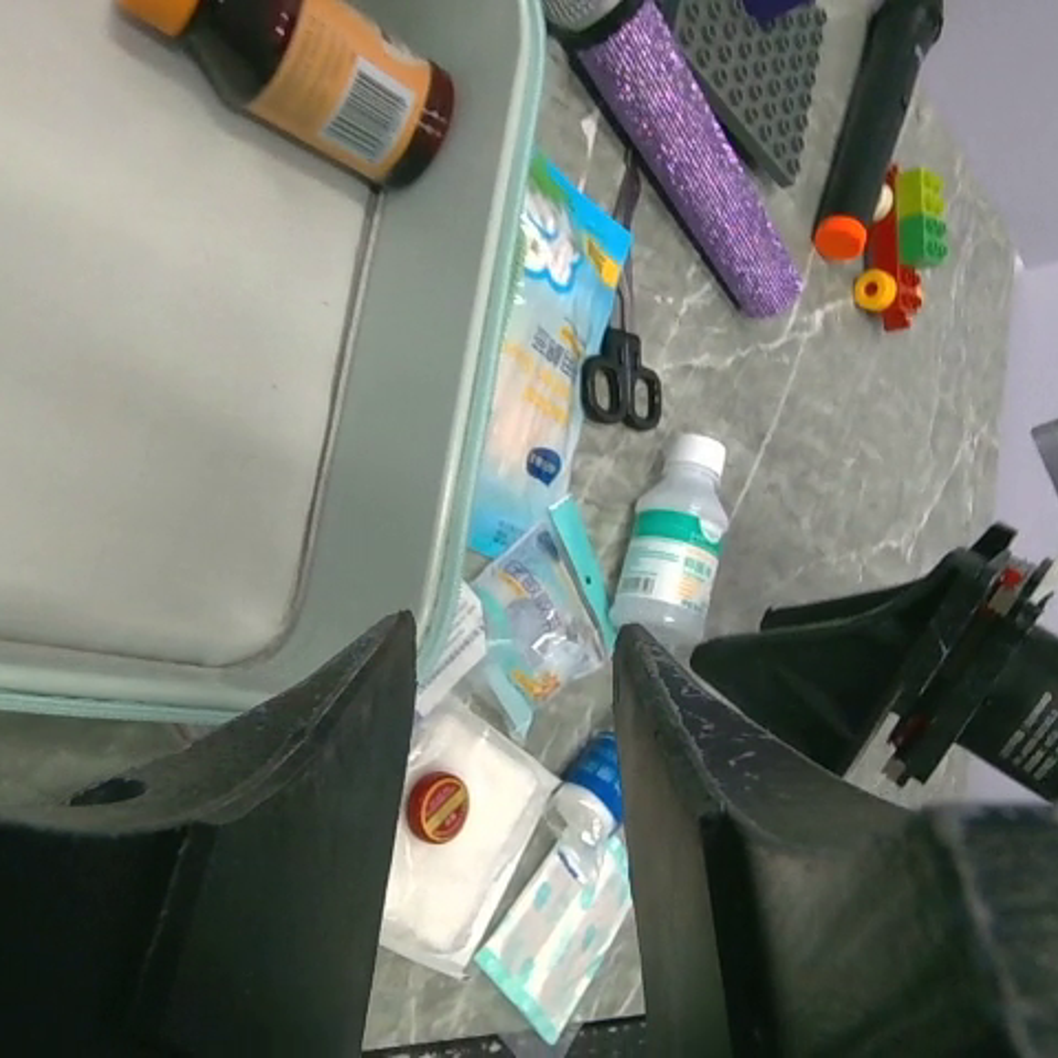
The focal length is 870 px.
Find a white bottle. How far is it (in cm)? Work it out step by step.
Pixel: (679, 519)
Edge pixels: (632, 528), (718, 548)
Size in the image = √((718 − 632)² + (548 − 528)²) = 88 px
True size ≈ 4.2 cm
Depth = focal length × true size ÷ size in the image = 870 × 4.2 ÷ 88 = 41.5 cm
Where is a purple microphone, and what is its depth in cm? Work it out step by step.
Pixel: (622, 42)
Edge pixels: (646, 167), (716, 120)
Size in the image = √((716 − 646)² + (167 − 120)²) = 84 px
True size ≈ 4.0 cm
Depth = focal length × true size ÷ size in the image = 870 × 4.0 ÷ 84 = 41.4 cm
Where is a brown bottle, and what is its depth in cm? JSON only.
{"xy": [309, 67], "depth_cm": 26.3}
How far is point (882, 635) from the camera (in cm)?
31.0
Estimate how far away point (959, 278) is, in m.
0.773
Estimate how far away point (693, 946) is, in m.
0.068
